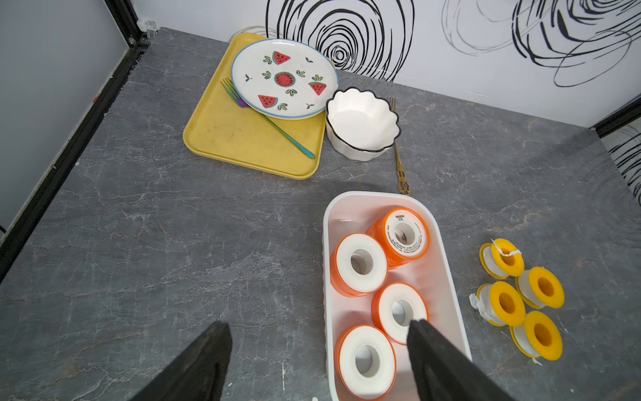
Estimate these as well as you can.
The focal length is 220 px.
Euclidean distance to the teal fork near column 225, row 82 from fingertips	18 inches
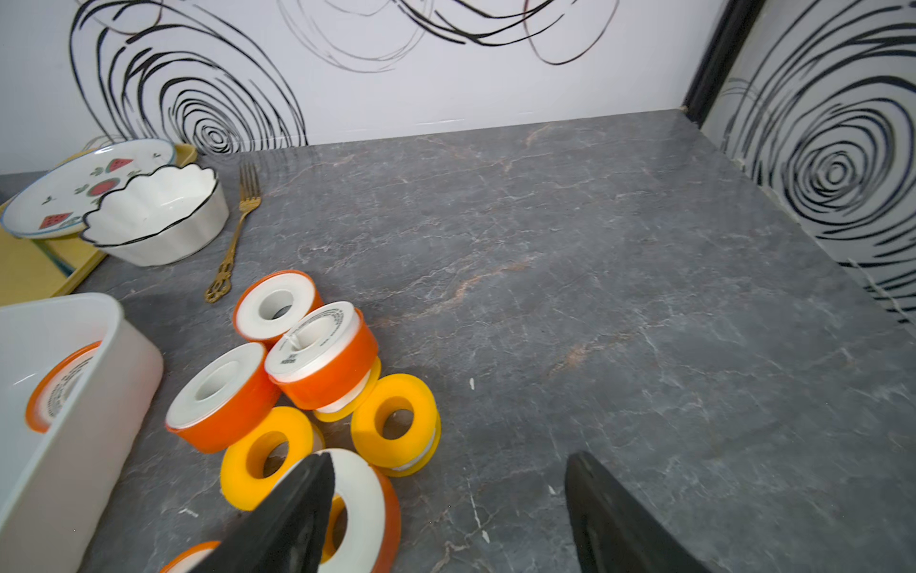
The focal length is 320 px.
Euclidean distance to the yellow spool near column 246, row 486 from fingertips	7 inches
